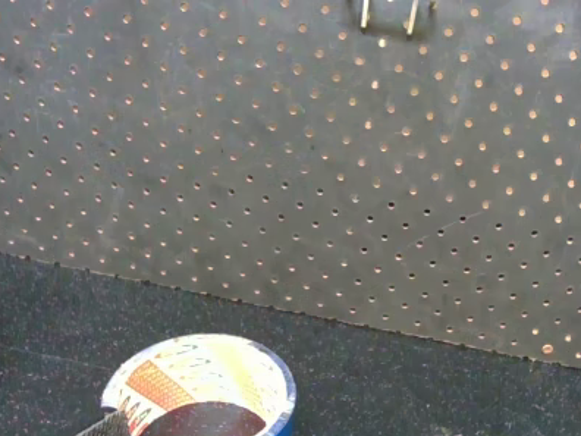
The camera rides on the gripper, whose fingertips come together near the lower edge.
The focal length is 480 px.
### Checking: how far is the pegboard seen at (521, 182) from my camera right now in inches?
~12.7 inches

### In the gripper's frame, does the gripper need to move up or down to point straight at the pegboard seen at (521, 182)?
down

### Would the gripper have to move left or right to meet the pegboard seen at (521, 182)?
right

